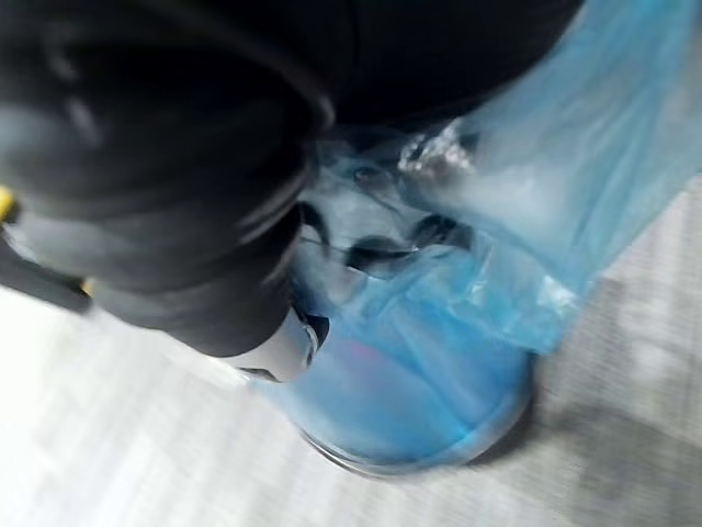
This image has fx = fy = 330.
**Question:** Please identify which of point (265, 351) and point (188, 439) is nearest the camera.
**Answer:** Point (265, 351).

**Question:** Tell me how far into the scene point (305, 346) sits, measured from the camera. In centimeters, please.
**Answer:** ~12.1 centimeters.

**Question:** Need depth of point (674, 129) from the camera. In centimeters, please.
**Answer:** ~17.4 centimeters.

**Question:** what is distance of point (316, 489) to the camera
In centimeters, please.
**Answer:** ~50.7 centimeters.

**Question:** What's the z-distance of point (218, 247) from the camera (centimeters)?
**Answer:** ~6.3 centimeters.

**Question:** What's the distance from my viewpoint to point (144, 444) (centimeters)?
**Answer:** ~78.1 centimeters.

